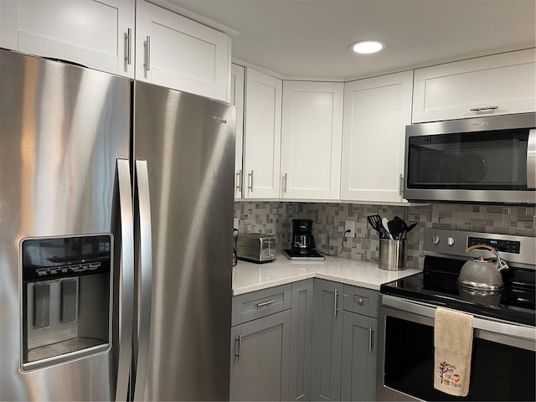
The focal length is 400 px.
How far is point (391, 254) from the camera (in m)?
2.531
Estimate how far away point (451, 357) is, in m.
1.812
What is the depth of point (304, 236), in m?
2.863
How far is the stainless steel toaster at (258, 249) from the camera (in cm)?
263.3
